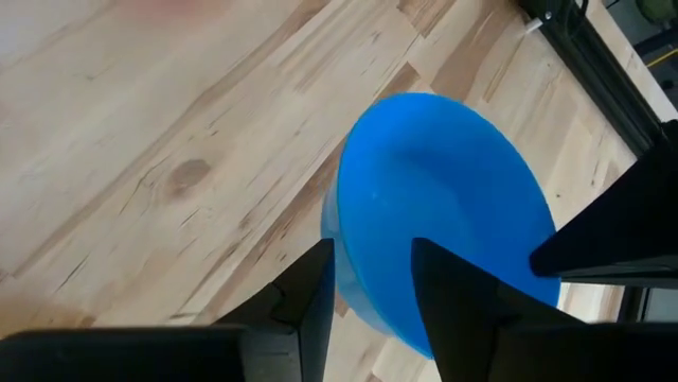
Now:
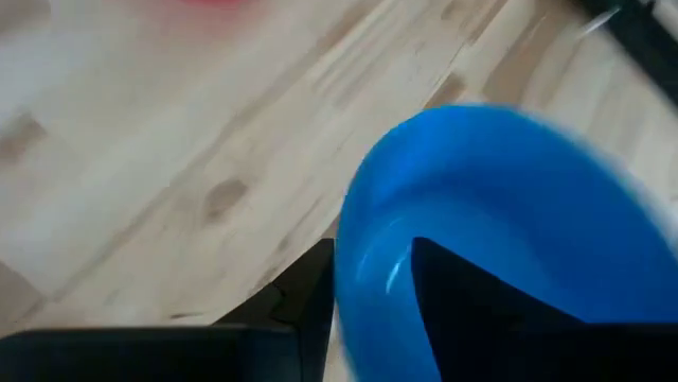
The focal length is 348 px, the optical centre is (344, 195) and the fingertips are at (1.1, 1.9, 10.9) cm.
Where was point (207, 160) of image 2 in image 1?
[171, 139]
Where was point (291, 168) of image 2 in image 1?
[254, 149]
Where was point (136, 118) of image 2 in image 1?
[99, 94]
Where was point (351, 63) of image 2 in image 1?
[312, 49]
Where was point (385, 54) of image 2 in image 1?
[344, 42]
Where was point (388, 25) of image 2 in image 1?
[348, 14]
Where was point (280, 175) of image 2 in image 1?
[243, 156]
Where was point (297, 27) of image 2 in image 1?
[262, 10]
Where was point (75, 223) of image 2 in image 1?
[33, 198]
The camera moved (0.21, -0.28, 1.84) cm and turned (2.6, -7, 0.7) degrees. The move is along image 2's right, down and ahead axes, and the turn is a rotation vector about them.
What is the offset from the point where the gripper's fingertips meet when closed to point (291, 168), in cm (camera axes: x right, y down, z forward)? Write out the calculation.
In image 1: (254, 149)
Lens distortion: small
Without the rotation = (254, 149) rotated by (-2.6, 7, -0.7) degrees = (298, 167)
Shift in x = 298 - 291 = 7 px, too small to triangulate
Depth by eye ≈ 24.4 cm
Right of the camera = (x - centre x) * depth / focal length = (291 - 344) * 24.4 / 348 = -3.7 cm
Down from the camera = (y - centre y) * depth / focal length = (168 - 195) * 24.4 / 348 = -1.9 cm
Offset = (right, down, depth) - fingertips = (-3.7, -1.9, 24.4) - (1.1, 1.9, 10.9) = (-4.8, -3.8, 13.5) cm
Between the fingers? no
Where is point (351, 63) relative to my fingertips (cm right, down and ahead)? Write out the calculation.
In image 1: (312, 49)
Lens distortion: small
Without the rotation = (312, 49) rotated by (-2.6, 7, -0.7) degrees = (353, 68)
Shift in y = 68 - 63 = 5 px, too small to triangulate
Depth by eye ≈ 27.8 cm
Right of the camera = (x - centre x) * depth / focal length = (351 - 344) * 27.8 / 348 = 0.6 cm
Down from the camera = (y - centre y) * depth / focal length = (63 - 195) * 27.8 / 348 = -10.5 cm
Offset = (right, down, depth) - fingertips = (0.6, -10.5, 27.8) - (1.1, 1.9, 10.9) = (-0.5, -12.4, 16.9) cm
Between the fingers? no
